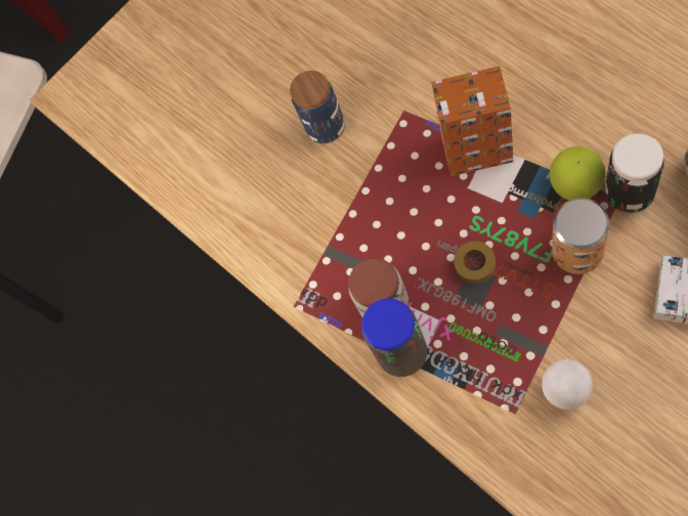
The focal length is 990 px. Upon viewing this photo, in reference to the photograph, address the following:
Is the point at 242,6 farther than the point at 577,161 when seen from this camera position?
Yes

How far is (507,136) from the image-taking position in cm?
139.5

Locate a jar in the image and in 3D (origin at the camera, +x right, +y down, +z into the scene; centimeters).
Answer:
(375, 284), at (4.2, 3.5, 133.9)

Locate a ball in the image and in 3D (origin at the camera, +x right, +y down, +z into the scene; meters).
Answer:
(567, 384), at (0.292, 0.165, 1.285)

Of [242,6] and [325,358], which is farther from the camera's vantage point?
[325,358]

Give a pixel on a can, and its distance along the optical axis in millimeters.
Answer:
(579, 235), 1304 millimeters

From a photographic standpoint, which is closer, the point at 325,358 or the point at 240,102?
the point at 240,102

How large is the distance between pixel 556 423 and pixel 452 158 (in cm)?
40.3

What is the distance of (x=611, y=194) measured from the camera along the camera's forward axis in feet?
4.558

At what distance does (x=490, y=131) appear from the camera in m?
1.373

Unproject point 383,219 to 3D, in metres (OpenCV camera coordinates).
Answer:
(0.059, -0.058, 1.483)

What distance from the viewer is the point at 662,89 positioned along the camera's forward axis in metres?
1.474

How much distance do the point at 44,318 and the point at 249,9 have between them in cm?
100.0

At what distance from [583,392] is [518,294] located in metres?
0.183

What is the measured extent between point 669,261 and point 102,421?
1334 mm

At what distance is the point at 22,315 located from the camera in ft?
7.590

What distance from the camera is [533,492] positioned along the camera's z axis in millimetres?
1310

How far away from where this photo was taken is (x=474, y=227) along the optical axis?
4.764ft

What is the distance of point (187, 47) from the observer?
5.420 ft

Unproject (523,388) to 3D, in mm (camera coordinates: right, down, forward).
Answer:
(248, 180, 1359)
